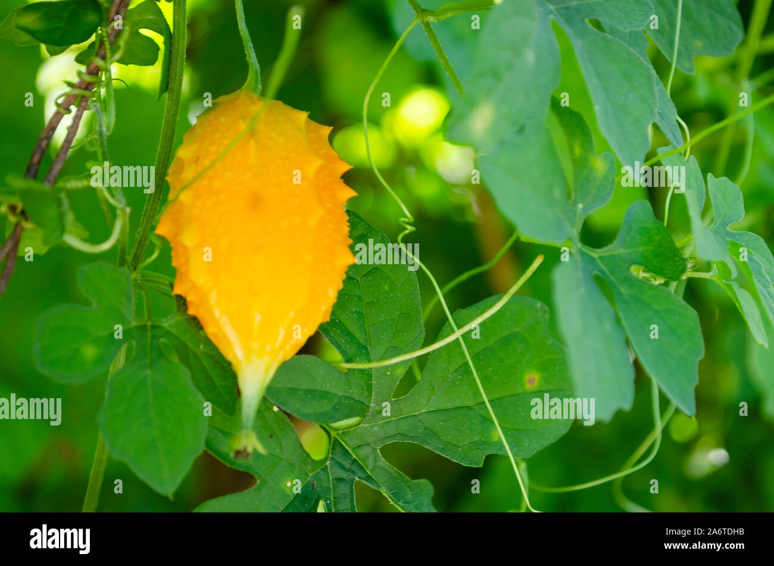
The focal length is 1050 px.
Find the distance between the point at (535,84) and the camera. I need it in mm.
212 millimetres
Find the distance between the green leaf at (412,413) and the camera. I need it in mm.
267 millimetres
Find the distance between the ripe orange fruit and the camera. I need it in mm.
226 millimetres
Find the distance between the point at (287,330) and the camera. I need it in mm.
230 millimetres
Find the distance between the point at (539,407) and the camera. I need it in mm.
258 millimetres
